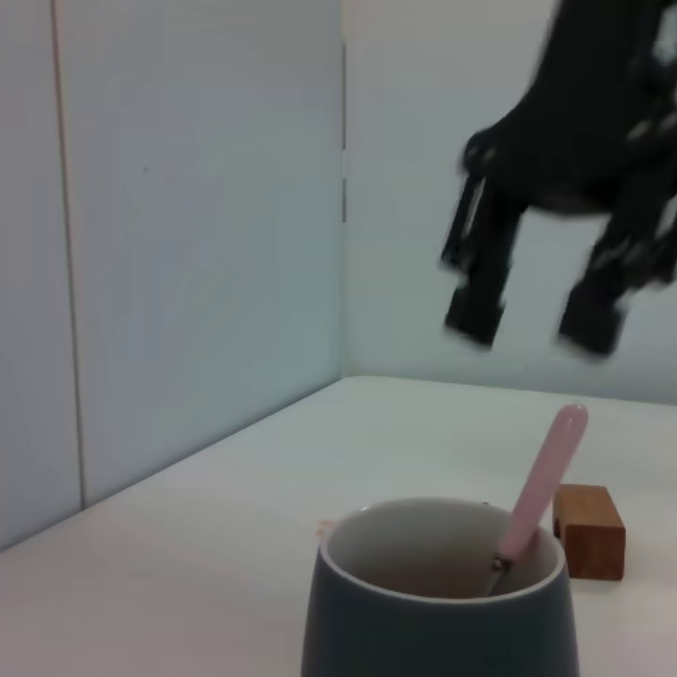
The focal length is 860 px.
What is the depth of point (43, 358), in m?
0.492
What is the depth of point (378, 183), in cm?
84.8
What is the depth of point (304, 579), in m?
0.442
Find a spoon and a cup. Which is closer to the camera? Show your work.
Spoon: at (541, 477), depth ≈ 29.0 cm
Cup: at (439, 635), depth ≈ 23.3 cm
Comparison: 23.3 < 29.0
Closer to the camera: cup
